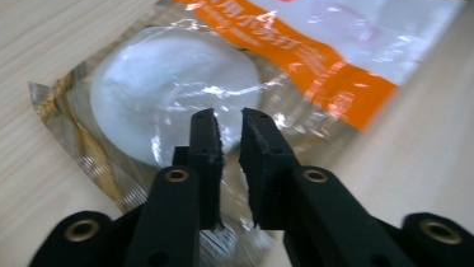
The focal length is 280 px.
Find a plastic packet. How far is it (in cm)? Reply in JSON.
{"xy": [287, 40], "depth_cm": 16.9}
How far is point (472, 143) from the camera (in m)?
0.161
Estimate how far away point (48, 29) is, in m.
0.196
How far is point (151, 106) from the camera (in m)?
0.143
